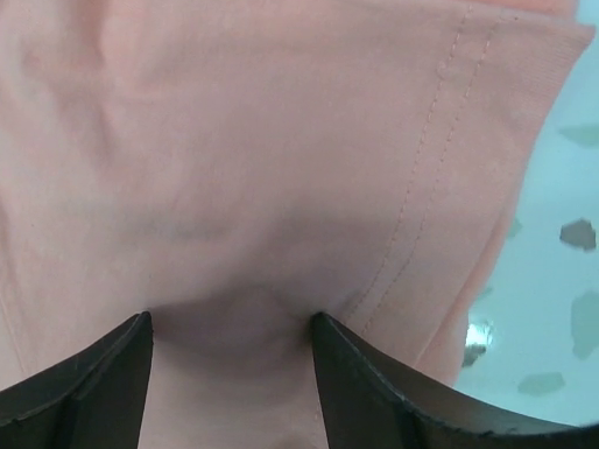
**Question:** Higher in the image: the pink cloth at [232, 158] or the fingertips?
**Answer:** The pink cloth at [232, 158] is higher in the image.

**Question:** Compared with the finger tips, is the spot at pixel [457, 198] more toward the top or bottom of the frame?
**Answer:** The spot at pixel [457, 198] is closer to the top edge than the finger tips.

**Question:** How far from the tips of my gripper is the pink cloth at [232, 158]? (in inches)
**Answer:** From the end effector fingertips to the pink cloth at [232, 158] it is 2.0 inches.

